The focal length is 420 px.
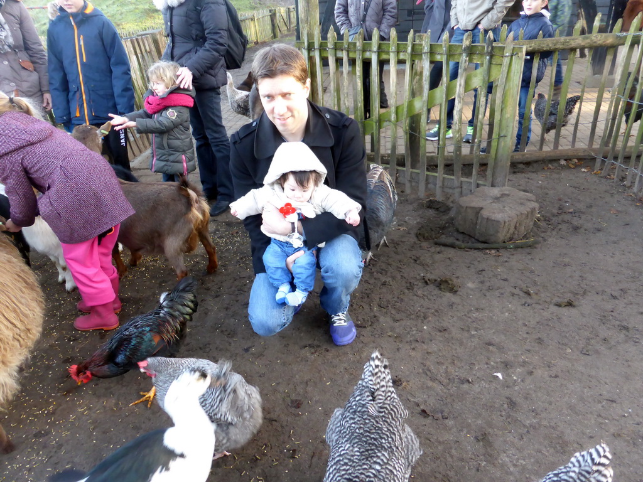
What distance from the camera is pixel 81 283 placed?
134 inches

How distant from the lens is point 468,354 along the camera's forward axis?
124 inches

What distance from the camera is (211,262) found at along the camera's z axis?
4277mm

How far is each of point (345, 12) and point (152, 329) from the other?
22.8 ft

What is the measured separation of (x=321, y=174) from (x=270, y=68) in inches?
27.5

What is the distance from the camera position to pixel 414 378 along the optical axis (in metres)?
2.98

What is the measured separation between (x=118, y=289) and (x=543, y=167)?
5.78 m

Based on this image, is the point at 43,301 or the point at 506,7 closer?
the point at 43,301

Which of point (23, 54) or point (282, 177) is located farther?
point (23, 54)

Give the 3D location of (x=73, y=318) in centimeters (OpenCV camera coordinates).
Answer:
(-227, 71, 382)

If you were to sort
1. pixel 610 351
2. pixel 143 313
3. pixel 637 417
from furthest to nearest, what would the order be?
1. pixel 143 313
2. pixel 610 351
3. pixel 637 417

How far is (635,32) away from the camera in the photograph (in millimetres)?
5039

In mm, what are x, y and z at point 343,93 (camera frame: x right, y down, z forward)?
(286, -1889, 5355)

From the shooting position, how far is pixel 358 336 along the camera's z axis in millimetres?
3391

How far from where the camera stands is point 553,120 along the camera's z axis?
20.2ft

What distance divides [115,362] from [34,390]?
2.53ft

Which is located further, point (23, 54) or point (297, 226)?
point (23, 54)

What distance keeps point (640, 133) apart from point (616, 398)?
394 centimetres

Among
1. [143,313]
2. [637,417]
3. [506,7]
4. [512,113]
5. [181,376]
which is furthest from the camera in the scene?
[506,7]

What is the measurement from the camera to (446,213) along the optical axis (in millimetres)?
5113

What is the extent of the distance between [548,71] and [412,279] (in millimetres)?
10464

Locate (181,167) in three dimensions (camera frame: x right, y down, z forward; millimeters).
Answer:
(-1643, -864, 4887)

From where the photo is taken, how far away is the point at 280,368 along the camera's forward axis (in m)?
3.15
